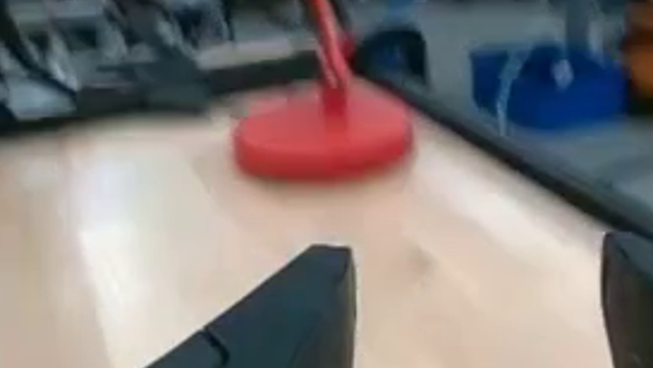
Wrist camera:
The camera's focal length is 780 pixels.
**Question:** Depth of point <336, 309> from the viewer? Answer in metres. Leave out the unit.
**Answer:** 0.084

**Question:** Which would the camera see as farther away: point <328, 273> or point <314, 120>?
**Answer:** point <314, 120>

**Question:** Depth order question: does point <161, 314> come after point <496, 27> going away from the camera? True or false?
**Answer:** False

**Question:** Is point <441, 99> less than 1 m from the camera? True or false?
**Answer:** True

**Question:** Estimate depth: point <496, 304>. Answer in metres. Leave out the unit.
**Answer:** 0.401

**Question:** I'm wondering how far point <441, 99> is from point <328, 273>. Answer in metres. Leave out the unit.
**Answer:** 0.594

